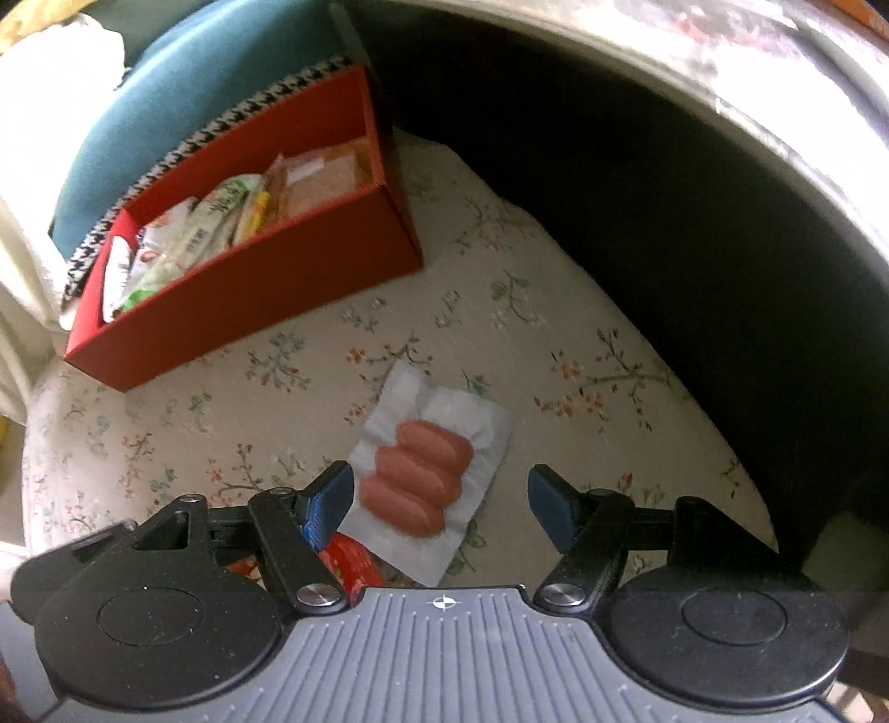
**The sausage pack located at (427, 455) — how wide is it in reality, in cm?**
6.9 cm

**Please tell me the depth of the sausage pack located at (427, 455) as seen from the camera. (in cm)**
19.1 cm

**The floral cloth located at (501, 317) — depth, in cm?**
21.9 cm

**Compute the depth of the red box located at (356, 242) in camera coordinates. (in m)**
0.208 m

